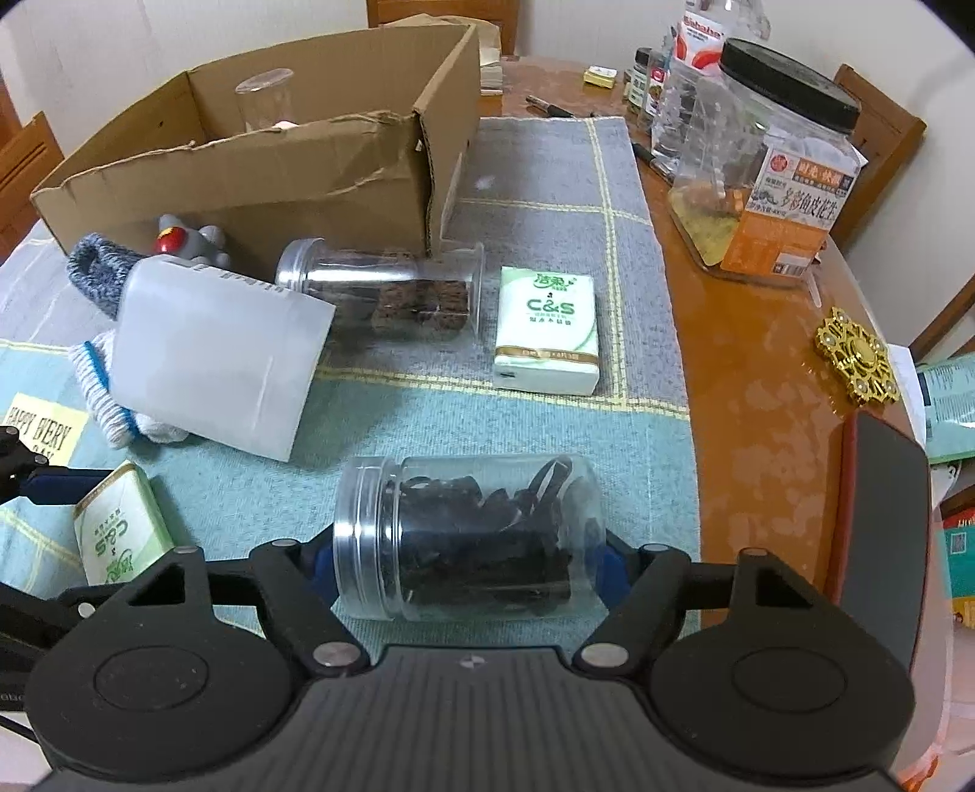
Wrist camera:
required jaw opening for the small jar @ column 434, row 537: 1.8 inches
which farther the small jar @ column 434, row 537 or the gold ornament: the gold ornament
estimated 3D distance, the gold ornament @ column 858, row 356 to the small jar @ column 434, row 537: 10.8 inches
